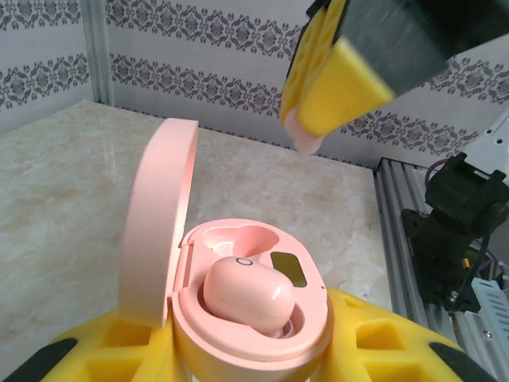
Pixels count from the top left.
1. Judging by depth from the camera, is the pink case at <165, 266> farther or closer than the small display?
closer
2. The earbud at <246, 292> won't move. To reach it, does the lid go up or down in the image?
down
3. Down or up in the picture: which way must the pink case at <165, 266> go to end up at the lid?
up
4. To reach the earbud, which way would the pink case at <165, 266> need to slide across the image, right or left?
right
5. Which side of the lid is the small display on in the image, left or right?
right
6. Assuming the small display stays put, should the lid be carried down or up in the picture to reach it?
down
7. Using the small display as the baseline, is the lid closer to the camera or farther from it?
closer
